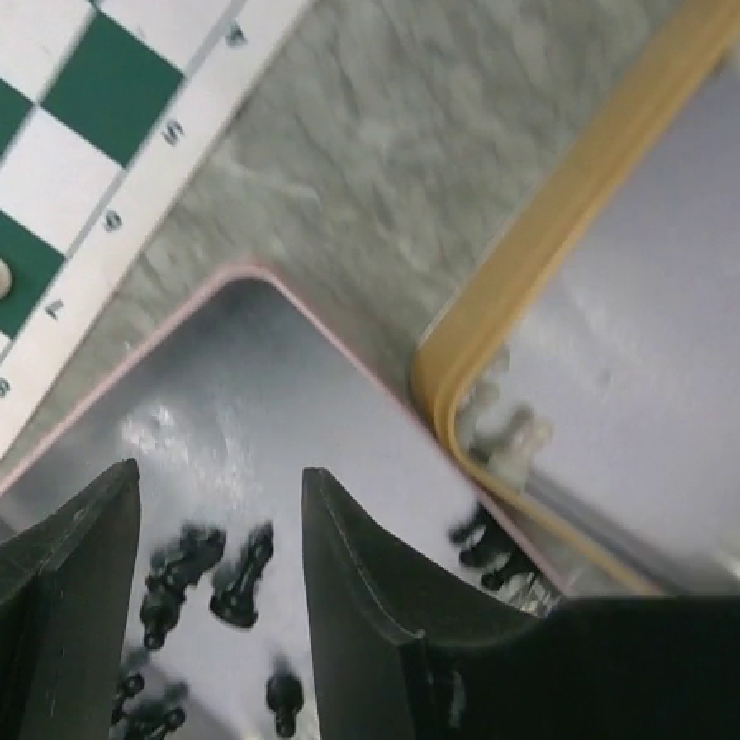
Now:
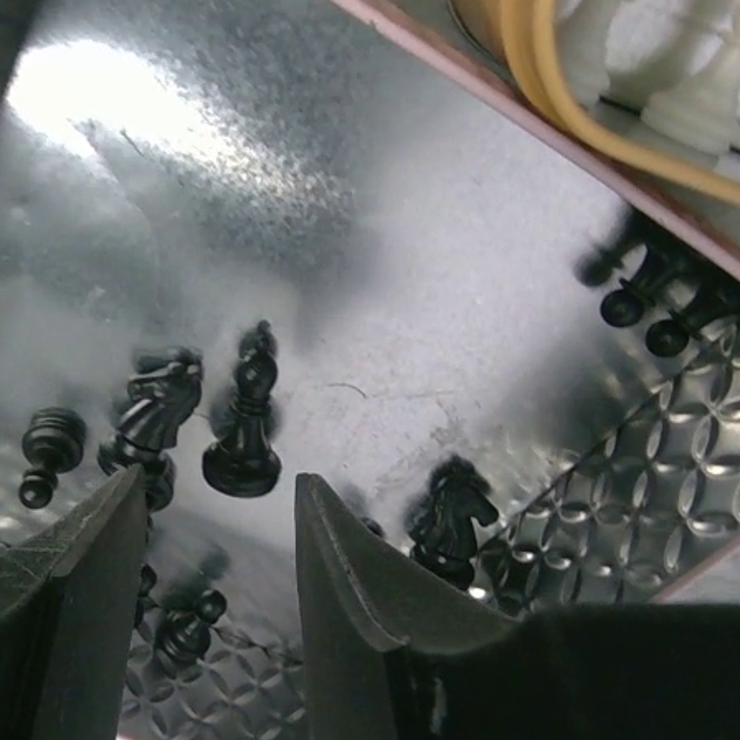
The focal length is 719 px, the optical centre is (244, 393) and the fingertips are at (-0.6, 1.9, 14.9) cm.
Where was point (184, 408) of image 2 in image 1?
[210, 561]
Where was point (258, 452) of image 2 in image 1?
[248, 600]
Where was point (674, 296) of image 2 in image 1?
[497, 560]
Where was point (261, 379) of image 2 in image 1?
[263, 554]
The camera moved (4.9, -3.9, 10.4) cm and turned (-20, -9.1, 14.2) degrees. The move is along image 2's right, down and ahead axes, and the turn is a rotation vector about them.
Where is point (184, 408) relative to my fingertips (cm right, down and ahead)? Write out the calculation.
Same point in image 1: (210, 561)
Lens distortion: small
With the camera's turn undone = (210, 561) rotated by (20, 9.1, -14.2) degrees = (335, 298)
Disparity in x = 335 − 184 = 151 px
Pixels from centre = 335 − 244 = 91 px
Depth = (focal length × move right − pixels from centre × move ahead) ÷ disparity = (719 × 4.9 − 91 × 10.4) ÷ 151 = (3523.1 − 946.4) ÷ 151 = 2576.7 ÷ 151 = 17.1 cm
Right of the camera = (x − centre x) × depth ÷ focal length = (184 − 244) × 17.1 ÷ 719 = -1.4 cm
Down from the camera = (y − centre y) × depth ÷ focal length = (408 − 393) × 17.1 ÷ 719 = 0.4 cm
From the fingertips = (right, down, depth) − fingertips = (-1.4, 0.4, 17.1) − (-0.6, 1.9, 14.9) = (-0.8, -1.5, 2.2) cm
Between the fingers? no
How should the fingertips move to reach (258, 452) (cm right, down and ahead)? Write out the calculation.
Same point in image 1: (248, 600)
Lens distortion: small
With the camera's turn undone = (248, 600) rotated by (20, 9.1, -14.2) degrees = (380, 325)
Disparity in y = 325 − 452 = -127 px
Pixels from centre = 325 − 393 = -68 px
Depth = (focal length × move down − pixels from centre × move ahead) ÷ disparity = (719 × (-3.9) − (-68) × 10.4) ÷ (-127) = (-2804.1 − (-707.2)) ÷ (-127) = -2096.9 ÷ (-127) = 16.5 cm
Right of the camera = (x − centre x) × depth ÷ focal length = (258 − 244) × 16.5 ÷ 719 = 0.3 cm
Down from the camera = (y − centre y) × depth ÷ focal length = (452 − 393) × 16.5 ÷ 719 = 1.4 cm
From the fingertips = (right, down, depth) − fingertips = (0.3, 1.4, 16.5) − (-0.6, 1.9, 14.9) = (0.9, -0.5, 1.6) cm
Between the fingers? maybe
